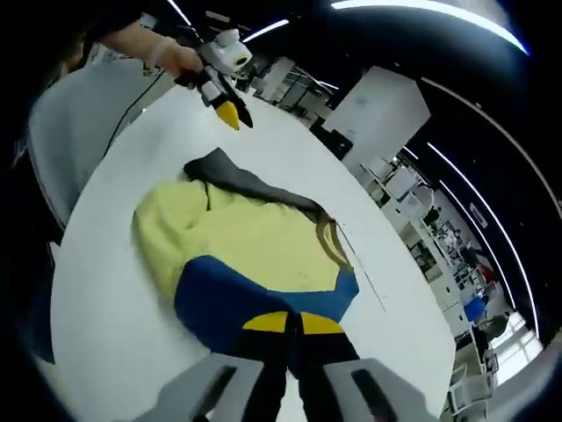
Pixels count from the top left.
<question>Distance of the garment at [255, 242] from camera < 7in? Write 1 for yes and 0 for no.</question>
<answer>0</answer>
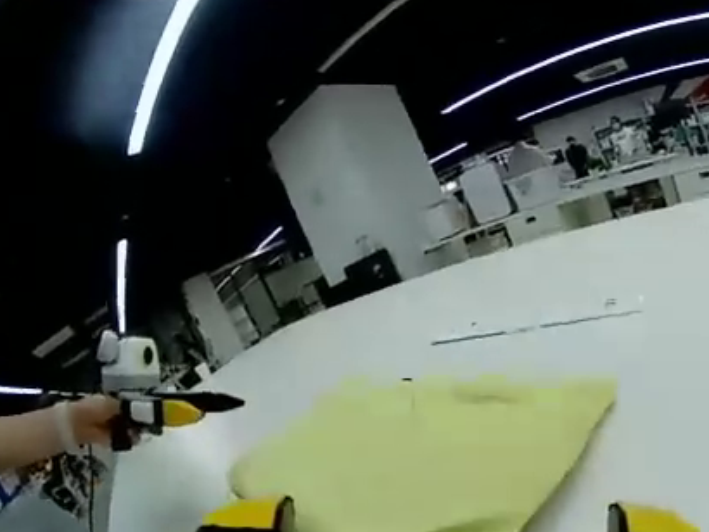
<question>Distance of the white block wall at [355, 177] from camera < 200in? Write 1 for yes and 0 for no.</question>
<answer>1</answer>
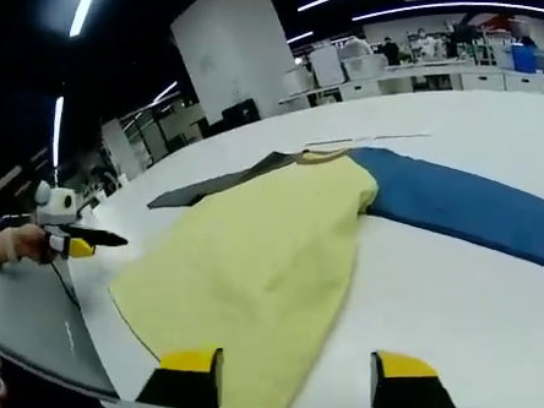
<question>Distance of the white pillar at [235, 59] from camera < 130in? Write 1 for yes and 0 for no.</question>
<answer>1</answer>
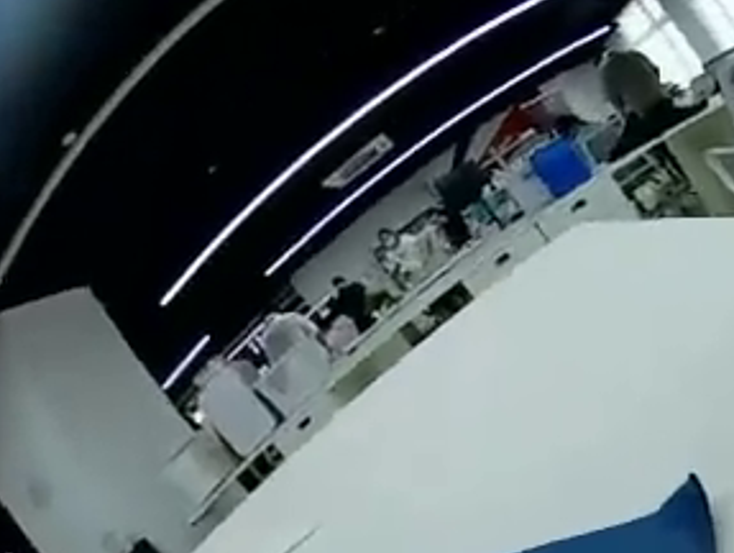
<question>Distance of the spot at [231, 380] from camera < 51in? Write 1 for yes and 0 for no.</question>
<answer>0</answer>
